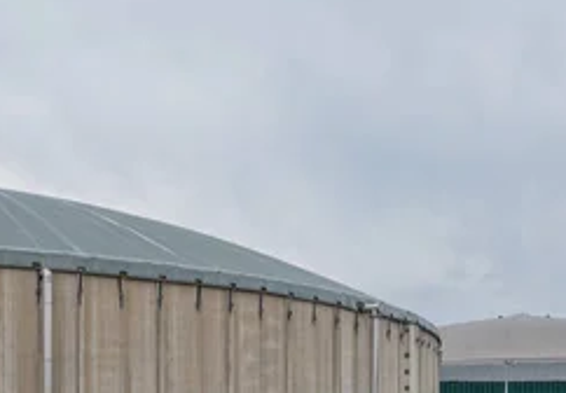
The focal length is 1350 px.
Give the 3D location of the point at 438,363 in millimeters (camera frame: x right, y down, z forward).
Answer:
(3995, 4298, 34619)

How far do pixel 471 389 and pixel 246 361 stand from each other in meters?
15.6

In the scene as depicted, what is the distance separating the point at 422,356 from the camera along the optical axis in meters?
31.4

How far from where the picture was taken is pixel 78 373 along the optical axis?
22152mm

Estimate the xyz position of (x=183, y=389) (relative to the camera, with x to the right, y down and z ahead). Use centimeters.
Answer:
(-172, 335, 2339)

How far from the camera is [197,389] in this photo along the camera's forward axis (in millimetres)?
23563

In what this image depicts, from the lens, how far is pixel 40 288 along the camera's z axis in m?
22.1

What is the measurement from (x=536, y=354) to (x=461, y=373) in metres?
4.46

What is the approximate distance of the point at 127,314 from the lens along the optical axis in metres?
22.8

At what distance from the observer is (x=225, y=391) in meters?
24.0

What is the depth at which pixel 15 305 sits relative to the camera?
21866mm

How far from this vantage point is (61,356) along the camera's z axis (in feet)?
72.4

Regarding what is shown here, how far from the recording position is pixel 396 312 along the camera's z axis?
95.8ft

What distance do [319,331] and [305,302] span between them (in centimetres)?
68

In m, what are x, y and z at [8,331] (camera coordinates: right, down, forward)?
(-4.42, 2.17, 21.77)
